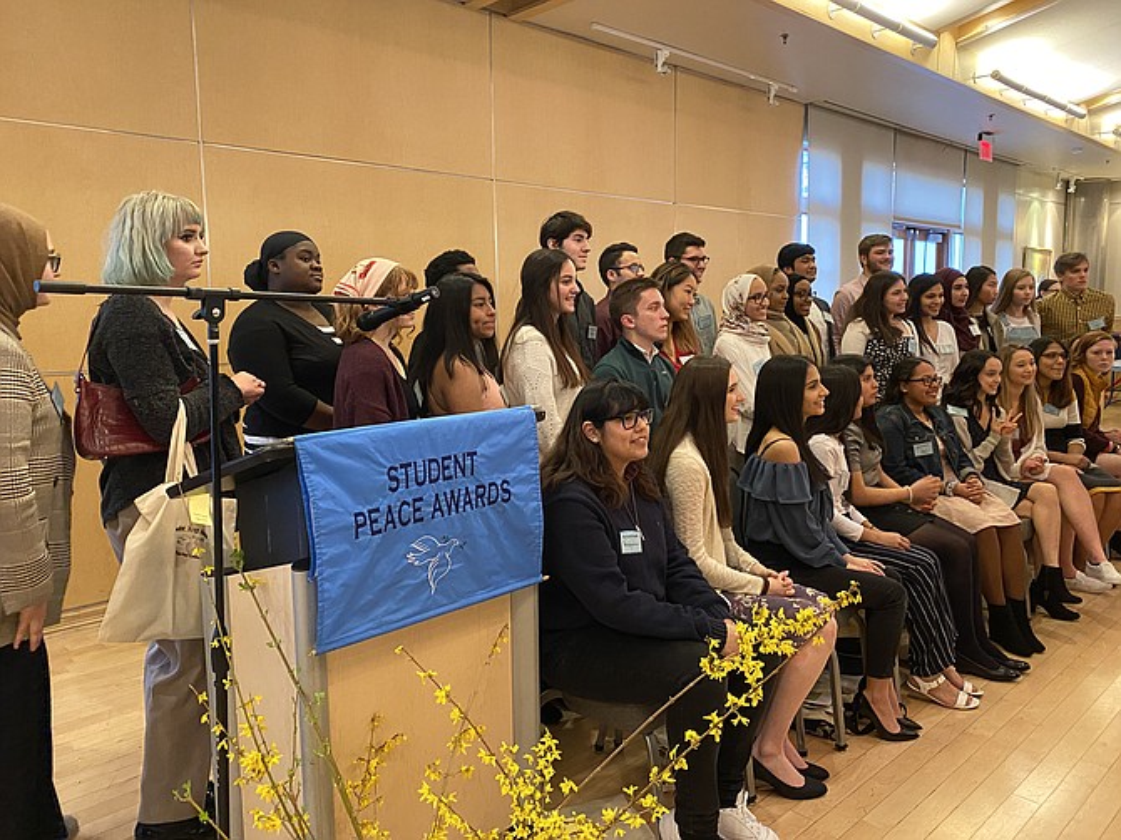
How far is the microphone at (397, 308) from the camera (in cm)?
183.2
